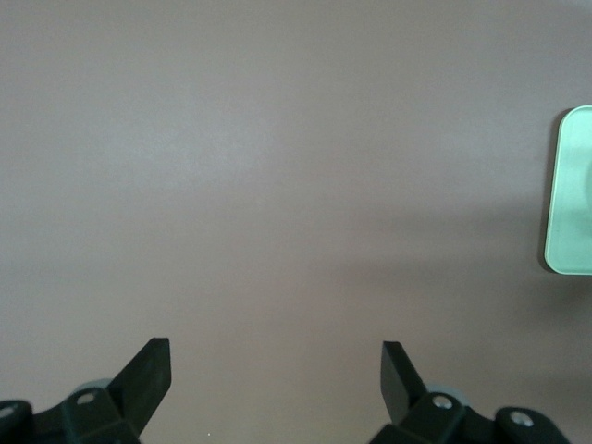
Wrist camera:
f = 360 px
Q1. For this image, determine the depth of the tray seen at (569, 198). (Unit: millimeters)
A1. Approximately 569 mm.

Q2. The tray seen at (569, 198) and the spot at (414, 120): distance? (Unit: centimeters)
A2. Approximately 27.8 cm.

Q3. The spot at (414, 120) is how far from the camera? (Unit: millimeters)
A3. Approximately 565 mm.

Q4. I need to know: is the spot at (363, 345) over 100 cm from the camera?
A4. No.

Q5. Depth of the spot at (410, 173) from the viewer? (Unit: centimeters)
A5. Approximately 57.6 cm.

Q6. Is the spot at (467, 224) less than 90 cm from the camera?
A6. Yes.

